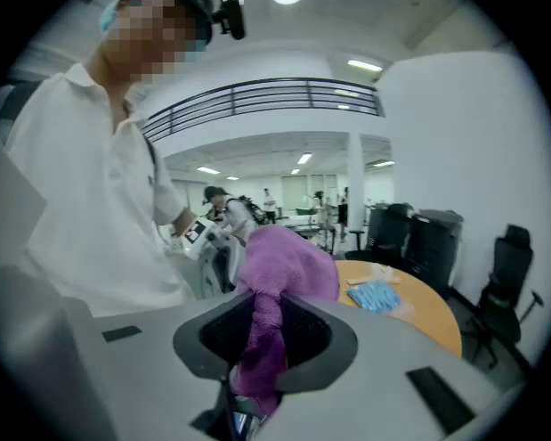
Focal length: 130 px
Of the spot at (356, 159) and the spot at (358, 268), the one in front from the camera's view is the spot at (358, 268).
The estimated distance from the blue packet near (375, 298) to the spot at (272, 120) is 2.67 m.
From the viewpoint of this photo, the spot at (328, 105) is 2.11 m away.
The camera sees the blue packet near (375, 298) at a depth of 0.50 m.
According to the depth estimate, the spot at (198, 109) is 2.10 m from the camera.
